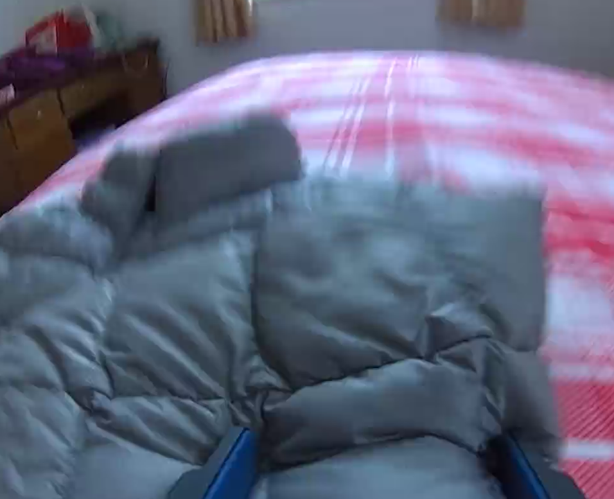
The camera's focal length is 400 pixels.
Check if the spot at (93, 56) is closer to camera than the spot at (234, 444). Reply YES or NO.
NO

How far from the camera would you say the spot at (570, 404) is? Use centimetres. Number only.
12.0

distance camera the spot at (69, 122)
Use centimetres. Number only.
138.4

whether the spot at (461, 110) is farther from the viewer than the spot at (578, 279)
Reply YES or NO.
YES

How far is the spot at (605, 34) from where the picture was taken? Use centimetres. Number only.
120.1

